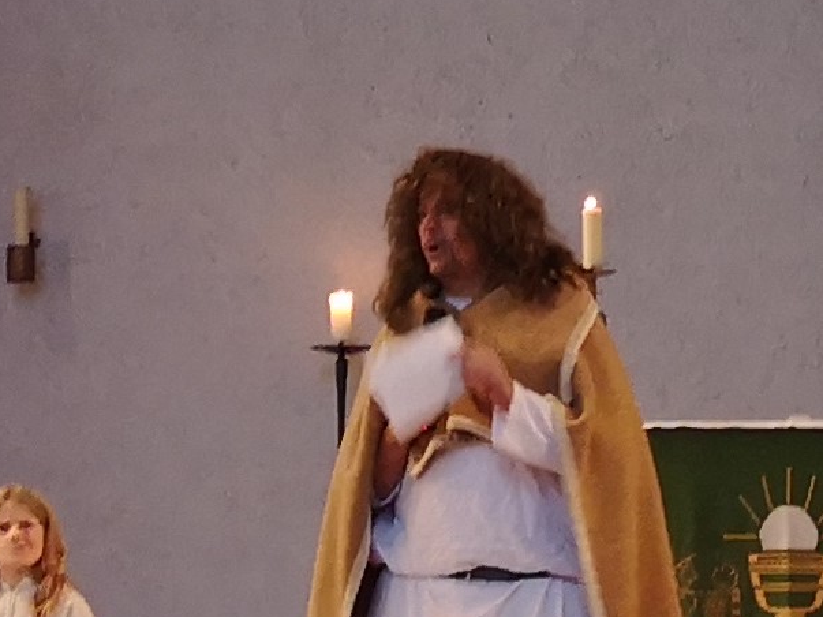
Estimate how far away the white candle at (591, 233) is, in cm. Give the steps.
Endpoints: (592, 195), (592, 271)
True span: about 19.8 cm
Span in pixels = 271 - 195 = 76 px
Focal length: about 3000 px
Depth = focal length * true span / span in pixels = 3000 * 19.8 / 76 = 781.6 cm
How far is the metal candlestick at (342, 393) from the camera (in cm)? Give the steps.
Endpoints: (313, 348), (339, 446)
True span: about 27.9 cm
Span in pixels = sqrt((339 - 313)^2 + (446 - 348)^2) = 101 px
Depth = focal length * true span / span in pixels = 3000 * 27.9 / 101 = 828.7 cm
